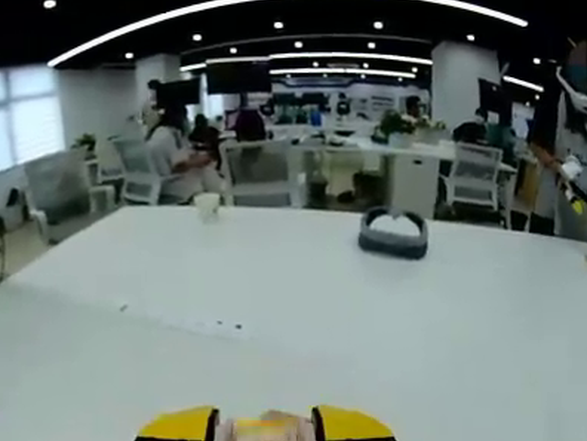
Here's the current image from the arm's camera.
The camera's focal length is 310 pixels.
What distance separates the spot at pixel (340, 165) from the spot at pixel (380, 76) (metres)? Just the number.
2.38

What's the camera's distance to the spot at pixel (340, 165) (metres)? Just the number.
4.63

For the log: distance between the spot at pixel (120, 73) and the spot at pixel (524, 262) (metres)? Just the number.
6.90

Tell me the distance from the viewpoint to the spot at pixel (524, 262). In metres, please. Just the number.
0.67

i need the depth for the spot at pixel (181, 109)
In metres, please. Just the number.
2.16

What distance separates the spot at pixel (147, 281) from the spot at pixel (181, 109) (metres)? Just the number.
1.91

